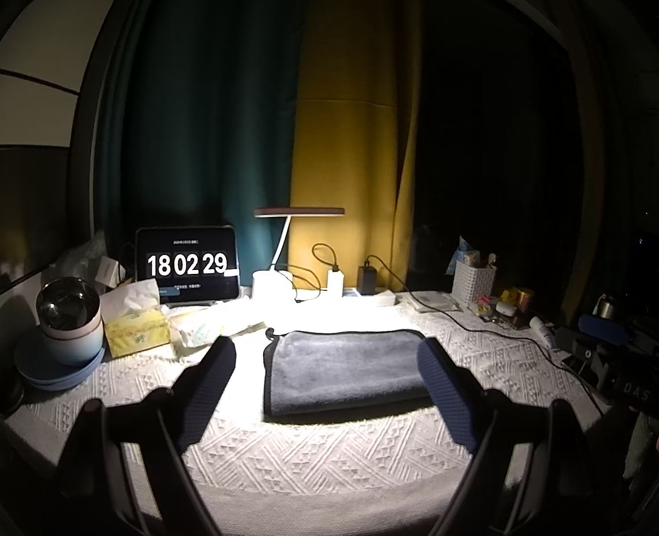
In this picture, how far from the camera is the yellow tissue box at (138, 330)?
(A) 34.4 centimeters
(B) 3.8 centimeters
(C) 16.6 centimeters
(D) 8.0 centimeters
(A) 34.4 centimeters
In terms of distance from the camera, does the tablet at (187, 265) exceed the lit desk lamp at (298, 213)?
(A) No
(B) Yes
(B) Yes
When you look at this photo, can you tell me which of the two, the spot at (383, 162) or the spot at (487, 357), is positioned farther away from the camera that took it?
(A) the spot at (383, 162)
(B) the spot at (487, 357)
(A) the spot at (383, 162)
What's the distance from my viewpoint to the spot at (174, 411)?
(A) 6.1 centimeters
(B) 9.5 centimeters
(A) 6.1 centimeters
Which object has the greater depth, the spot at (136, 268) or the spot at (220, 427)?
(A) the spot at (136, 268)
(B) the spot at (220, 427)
(A) the spot at (136, 268)
